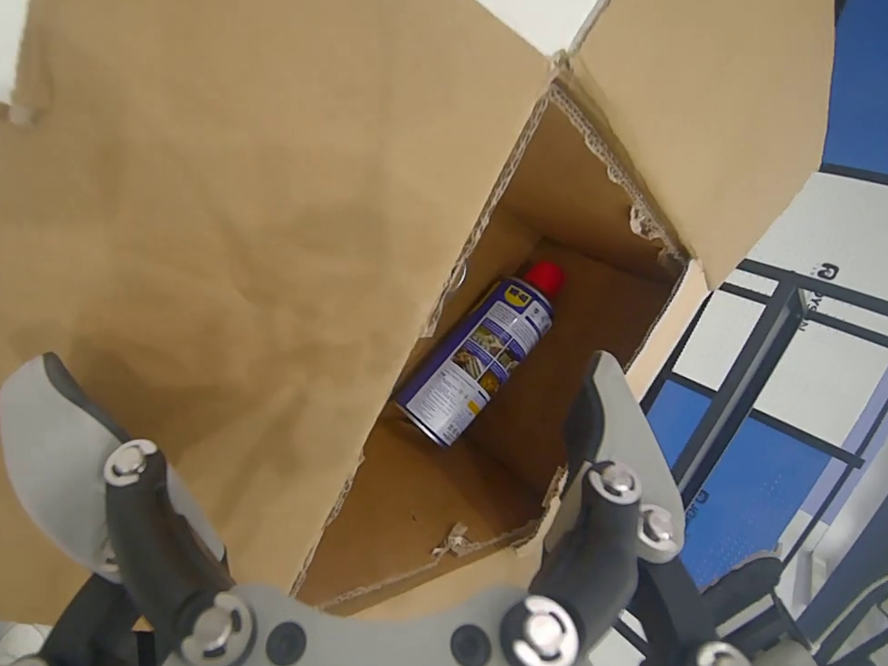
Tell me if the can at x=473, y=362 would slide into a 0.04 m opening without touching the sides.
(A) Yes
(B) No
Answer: B
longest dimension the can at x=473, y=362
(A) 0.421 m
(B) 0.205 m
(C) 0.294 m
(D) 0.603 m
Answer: B
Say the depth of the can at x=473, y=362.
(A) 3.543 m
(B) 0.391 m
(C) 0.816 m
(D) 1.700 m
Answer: B
